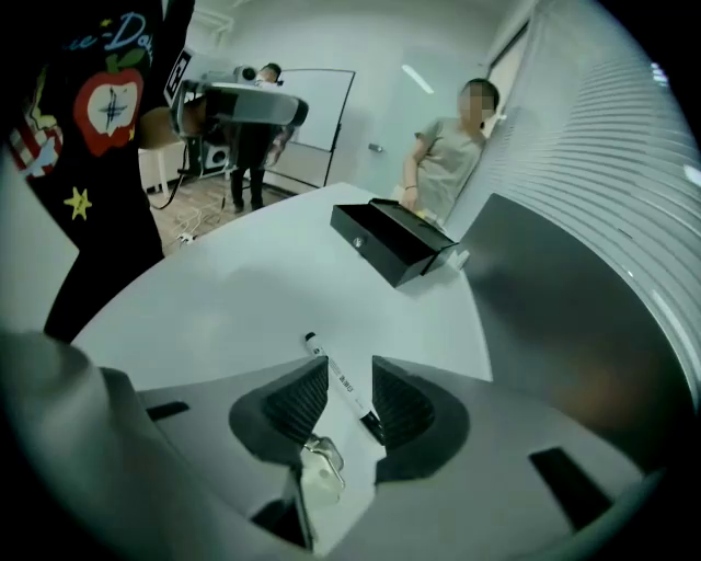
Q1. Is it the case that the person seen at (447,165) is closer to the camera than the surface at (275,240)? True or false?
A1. False.

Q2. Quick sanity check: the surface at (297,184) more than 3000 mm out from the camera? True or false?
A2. False.

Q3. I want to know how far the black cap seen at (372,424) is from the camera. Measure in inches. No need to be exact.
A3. 5 in.

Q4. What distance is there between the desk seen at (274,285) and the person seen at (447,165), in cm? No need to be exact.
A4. 90 cm.

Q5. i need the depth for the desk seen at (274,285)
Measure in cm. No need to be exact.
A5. 24 cm.

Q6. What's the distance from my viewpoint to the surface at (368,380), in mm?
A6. 179 mm.

